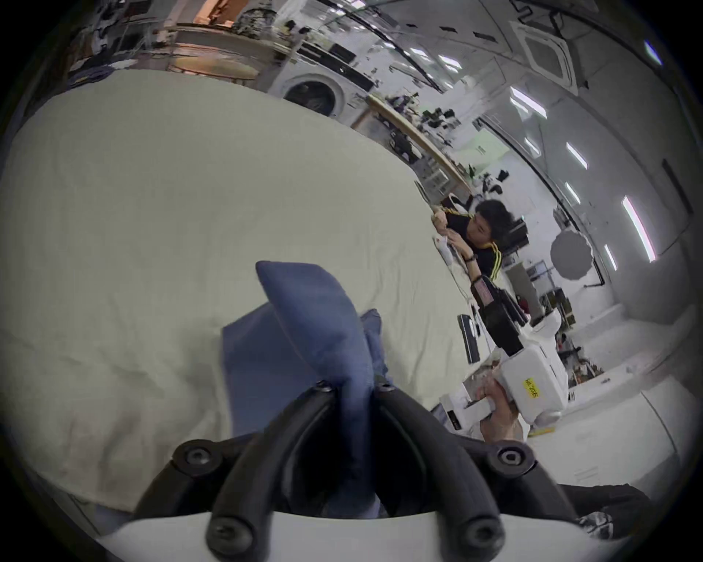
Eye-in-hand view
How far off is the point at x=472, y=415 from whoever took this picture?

248 millimeters

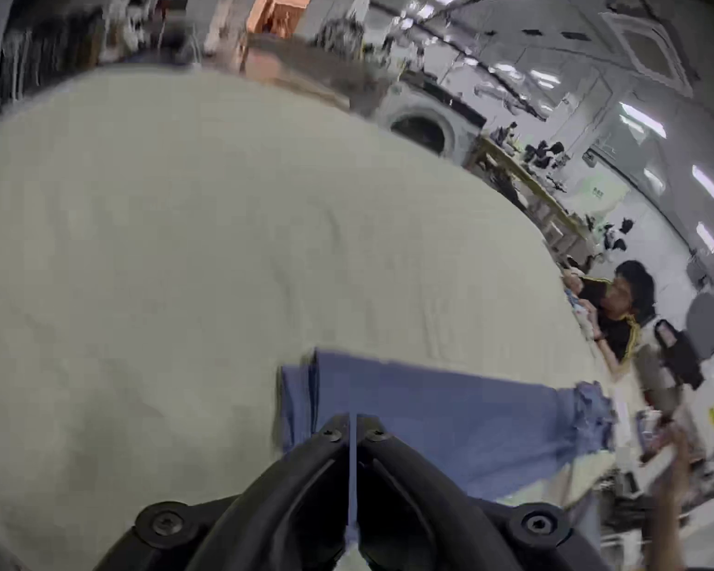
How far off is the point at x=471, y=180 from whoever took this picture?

860 millimeters

